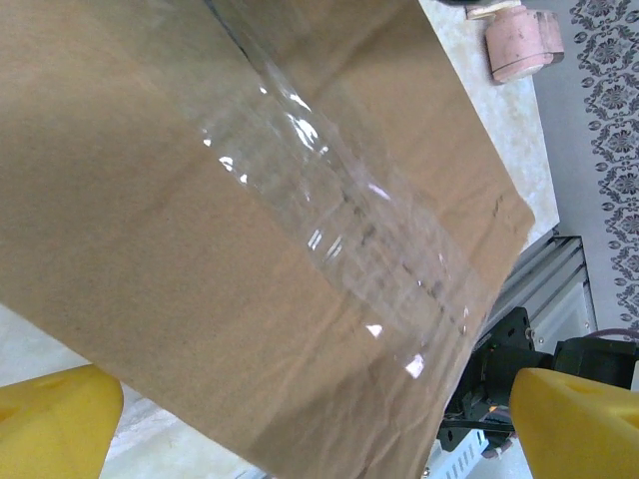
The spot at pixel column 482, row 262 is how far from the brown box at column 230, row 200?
About 99 mm
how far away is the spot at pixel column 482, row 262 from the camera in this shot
About 142 mm
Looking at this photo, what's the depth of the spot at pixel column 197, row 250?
About 81 mm
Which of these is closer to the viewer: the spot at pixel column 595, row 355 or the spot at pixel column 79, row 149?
The spot at pixel column 79, row 149
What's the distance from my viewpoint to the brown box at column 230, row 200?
About 86 mm
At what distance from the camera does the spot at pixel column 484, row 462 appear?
About 438 mm
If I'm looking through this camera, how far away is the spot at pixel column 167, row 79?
About 79 mm
